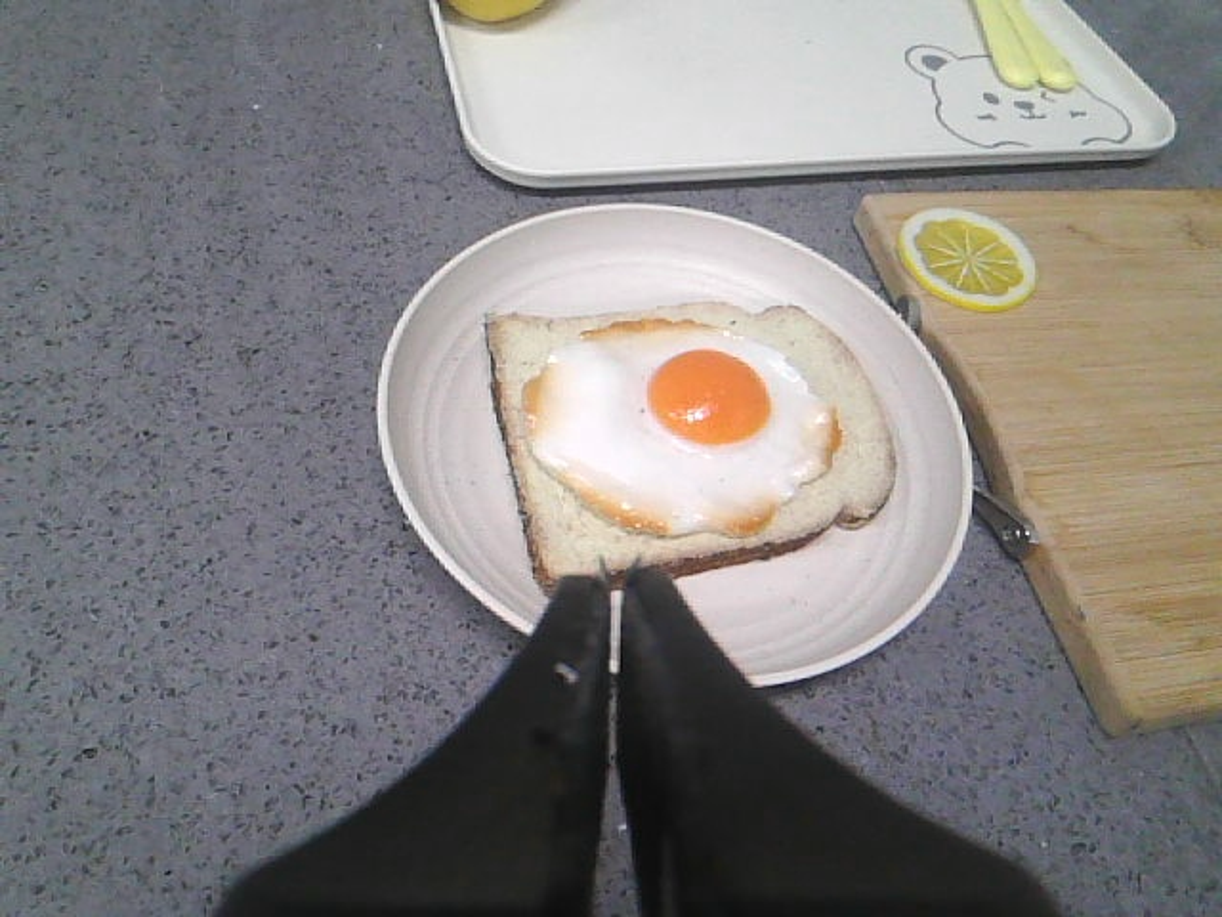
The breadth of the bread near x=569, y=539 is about 0.135 m.
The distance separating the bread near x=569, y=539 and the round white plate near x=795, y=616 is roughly 0.075 m.
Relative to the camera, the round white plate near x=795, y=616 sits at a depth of 0.294 m.
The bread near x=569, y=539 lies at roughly 0.285 m from the camera.
